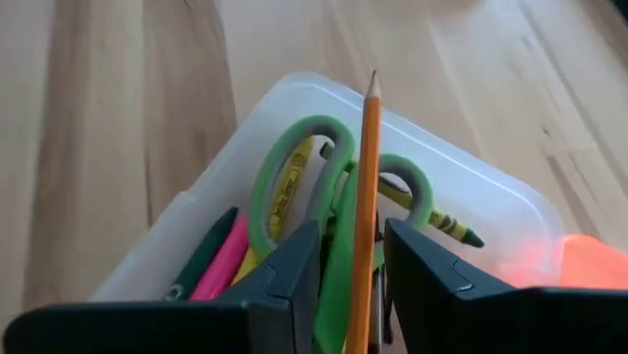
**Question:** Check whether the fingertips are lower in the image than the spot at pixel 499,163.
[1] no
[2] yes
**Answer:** [2]

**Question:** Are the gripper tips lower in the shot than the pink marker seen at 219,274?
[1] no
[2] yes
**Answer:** [1]

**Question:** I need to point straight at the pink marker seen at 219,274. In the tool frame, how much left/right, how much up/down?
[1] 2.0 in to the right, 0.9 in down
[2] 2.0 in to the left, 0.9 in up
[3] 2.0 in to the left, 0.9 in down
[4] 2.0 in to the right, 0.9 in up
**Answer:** [3]

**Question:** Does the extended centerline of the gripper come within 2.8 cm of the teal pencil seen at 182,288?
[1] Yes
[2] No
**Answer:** [2]

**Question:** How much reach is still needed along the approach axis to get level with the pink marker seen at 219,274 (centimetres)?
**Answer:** 0.7 cm

